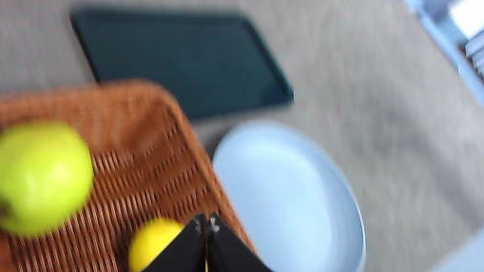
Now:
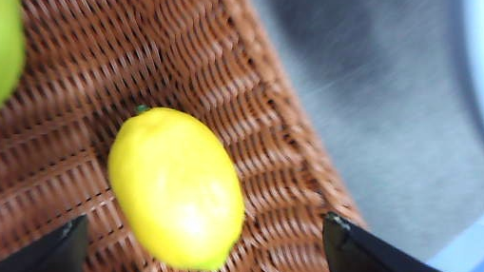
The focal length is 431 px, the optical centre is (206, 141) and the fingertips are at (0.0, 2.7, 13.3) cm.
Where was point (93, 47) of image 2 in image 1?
[117, 191]
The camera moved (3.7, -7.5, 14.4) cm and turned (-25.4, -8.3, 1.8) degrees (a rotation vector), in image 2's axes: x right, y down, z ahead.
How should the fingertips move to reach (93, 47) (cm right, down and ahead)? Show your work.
Same point in image 1: (117, 191)
Lens distortion: small
With the camera's turn undone = (117, 191) rotated by (25.4, 8.3, -1.8) degrees = (178, -3)
Disparity in x = 178 - 93 = 85 px
Pixels from centre = 178 - 206 = -28 px
Depth = (focal length × move right - pixels from centre × move ahead) / disparity = (431 × 3.7 - (-28) × 14.4) / 85 = (1594.7 - (-403.2)) / 85 = 1997.9 / 85 = 23.5 cm
Right of the camera = (x - centre x) × depth / focal length = (93 - 206) × 23.5 / 431 = -6.2 cm
Down from the camera = (y - centre y) × depth / focal length = (47 - 141) × 23.5 / 431 = -5.1 cm
Offset = (right, down, depth) - fingertips = (-6.2, -5.1, 23.5) - (0.0, 2.7, 13.3) = (-6.2, -7.8, 10.2) cm
Between the fingers? no
